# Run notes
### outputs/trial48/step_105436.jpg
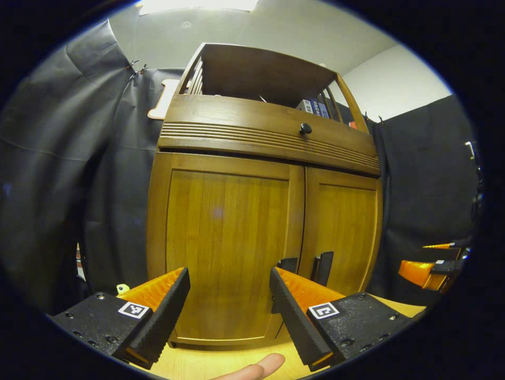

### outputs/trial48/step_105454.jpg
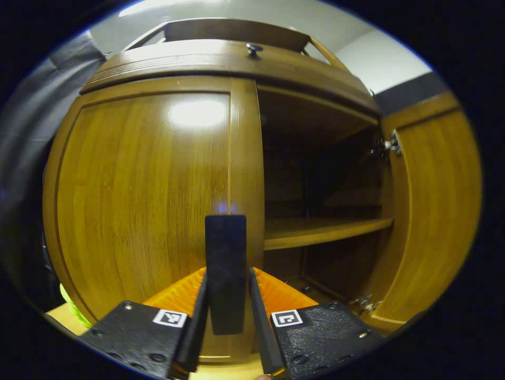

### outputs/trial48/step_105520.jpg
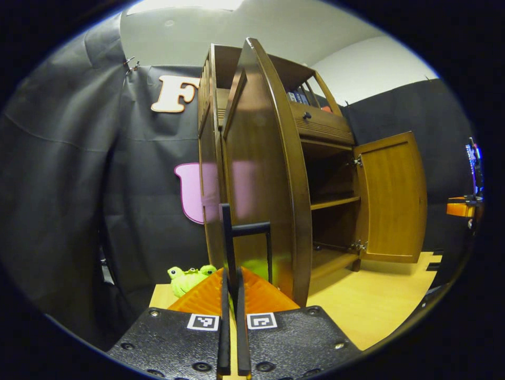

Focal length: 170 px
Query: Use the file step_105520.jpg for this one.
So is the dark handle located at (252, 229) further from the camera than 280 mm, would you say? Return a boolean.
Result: false
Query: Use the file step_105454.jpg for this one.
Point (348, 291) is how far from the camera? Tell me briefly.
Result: Its depth is about 302 mm.
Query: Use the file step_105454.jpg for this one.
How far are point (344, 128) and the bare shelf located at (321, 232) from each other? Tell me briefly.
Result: Best guess: 243 mm.
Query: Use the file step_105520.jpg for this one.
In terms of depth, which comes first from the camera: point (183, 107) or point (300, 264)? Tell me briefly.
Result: Point (300, 264) is in front.
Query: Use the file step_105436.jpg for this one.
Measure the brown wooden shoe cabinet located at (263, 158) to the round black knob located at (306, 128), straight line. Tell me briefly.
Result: They're about 113 mm apart.
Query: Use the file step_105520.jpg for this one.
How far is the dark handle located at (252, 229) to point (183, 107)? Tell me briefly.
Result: My estimate is 813 mm.
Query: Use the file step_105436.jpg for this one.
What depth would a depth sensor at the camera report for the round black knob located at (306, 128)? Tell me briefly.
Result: Its depth is about 301 mm.
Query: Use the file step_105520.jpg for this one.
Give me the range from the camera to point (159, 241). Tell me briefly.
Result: Somewhere near 600 mm.
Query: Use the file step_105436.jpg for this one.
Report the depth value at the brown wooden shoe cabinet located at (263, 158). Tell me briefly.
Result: Estimated at 291 mm.
